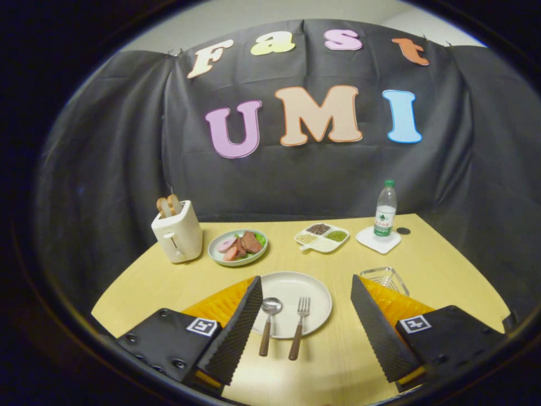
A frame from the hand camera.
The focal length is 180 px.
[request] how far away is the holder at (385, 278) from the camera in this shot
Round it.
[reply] 35 cm
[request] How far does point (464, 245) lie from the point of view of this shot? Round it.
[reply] 57 cm
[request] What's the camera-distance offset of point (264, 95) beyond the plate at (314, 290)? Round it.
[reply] 33 cm
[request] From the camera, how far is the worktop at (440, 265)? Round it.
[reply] 33 cm
